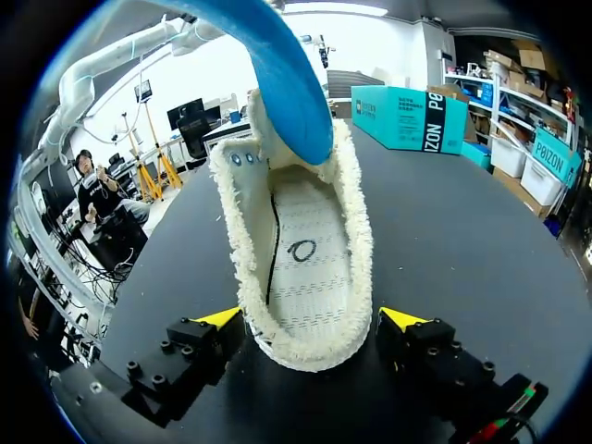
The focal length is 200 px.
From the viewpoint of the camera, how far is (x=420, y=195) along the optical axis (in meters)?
0.229

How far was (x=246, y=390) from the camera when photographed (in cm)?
8.9

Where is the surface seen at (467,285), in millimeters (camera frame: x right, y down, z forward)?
(139, 44, 124)

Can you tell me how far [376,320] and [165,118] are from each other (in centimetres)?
387.1

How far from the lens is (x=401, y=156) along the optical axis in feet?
1.116

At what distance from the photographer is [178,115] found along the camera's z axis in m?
1.877

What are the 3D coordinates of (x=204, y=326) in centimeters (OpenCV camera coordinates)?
(-4.3, 3.8, 6.7)

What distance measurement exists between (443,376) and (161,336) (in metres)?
0.191

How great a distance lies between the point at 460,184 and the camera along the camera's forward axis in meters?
0.252

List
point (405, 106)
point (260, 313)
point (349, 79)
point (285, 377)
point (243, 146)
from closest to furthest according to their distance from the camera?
1. point (260, 313)
2. point (285, 377)
3. point (243, 146)
4. point (405, 106)
5. point (349, 79)

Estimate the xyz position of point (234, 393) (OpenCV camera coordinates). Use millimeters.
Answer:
(-48, 101, 87)

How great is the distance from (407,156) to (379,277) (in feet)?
1.021

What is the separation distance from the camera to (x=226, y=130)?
114.1 centimetres

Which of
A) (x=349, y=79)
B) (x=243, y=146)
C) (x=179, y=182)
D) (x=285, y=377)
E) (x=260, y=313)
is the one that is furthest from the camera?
(x=179, y=182)

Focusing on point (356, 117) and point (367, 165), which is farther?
point (356, 117)

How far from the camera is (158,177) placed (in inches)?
88.35

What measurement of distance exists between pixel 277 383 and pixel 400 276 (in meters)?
0.122

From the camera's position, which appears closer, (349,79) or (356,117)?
(356,117)

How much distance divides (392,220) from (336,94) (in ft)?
9.548

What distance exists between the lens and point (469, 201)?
214 mm

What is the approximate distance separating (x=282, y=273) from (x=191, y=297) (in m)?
0.096

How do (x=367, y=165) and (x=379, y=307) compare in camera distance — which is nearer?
(x=379, y=307)

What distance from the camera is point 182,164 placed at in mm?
2941
